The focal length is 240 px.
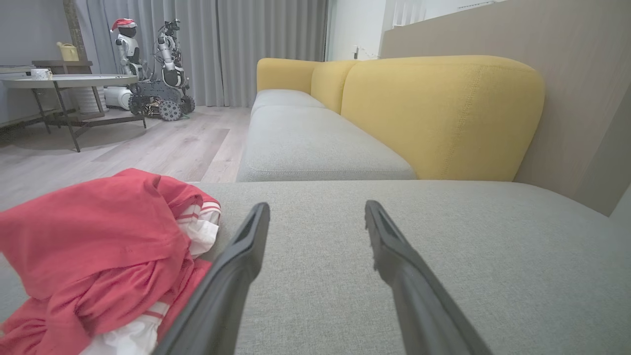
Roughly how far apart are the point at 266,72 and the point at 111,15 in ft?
6.93

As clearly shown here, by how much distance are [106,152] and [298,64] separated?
1966 millimetres

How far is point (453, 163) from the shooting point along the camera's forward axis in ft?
2.38

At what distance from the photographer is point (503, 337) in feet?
0.77

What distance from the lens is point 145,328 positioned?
7.50 inches

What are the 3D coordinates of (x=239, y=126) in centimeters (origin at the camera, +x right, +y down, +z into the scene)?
(-76.9, -62.1, 243.9)

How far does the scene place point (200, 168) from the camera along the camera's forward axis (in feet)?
4.73

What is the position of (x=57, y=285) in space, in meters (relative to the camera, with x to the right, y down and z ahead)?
(-0.204, 0.077, 0.178)

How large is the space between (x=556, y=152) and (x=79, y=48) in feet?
12.38

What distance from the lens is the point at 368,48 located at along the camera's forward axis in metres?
1.94

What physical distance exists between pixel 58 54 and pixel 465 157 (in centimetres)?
358.5

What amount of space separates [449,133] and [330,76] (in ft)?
4.71

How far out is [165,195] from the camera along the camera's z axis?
10.04 inches

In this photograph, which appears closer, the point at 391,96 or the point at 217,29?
the point at 391,96

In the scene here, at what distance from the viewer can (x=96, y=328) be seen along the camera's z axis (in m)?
0.18

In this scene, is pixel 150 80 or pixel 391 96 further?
pixel 150 80

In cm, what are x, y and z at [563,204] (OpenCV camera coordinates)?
(54.4, 3.7, 50.6)

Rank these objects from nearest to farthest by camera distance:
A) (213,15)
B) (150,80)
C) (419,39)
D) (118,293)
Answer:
1. (118,293)
2. (419,39)
3. (150,80)
4. (213,15)

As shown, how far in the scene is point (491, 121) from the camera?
0.67m

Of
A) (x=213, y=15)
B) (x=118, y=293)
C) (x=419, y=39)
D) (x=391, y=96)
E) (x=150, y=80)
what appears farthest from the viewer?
(x=213, y=15)

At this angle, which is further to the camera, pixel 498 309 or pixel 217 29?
pixel 217 29

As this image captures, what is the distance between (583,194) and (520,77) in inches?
14.66

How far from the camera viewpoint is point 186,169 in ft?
4.68
